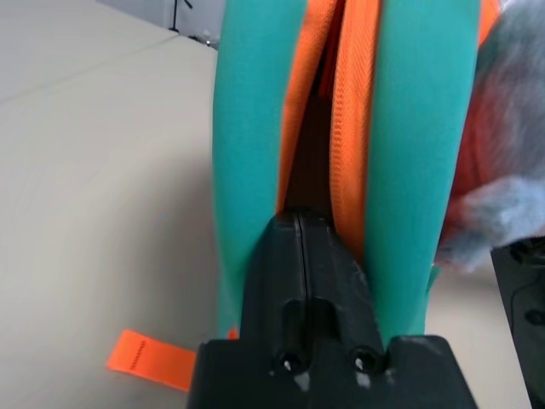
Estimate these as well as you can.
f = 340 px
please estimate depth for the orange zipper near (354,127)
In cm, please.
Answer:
9.0 cm.
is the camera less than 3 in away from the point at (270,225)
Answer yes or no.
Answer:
No.
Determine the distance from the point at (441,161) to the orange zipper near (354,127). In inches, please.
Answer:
Estimated: 0.9 in.
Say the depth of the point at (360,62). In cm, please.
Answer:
8.7 cm or so.
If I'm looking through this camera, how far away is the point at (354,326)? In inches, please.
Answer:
The point at (354,326) sits about 2.7 in away.
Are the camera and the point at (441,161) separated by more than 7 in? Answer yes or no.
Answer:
No.
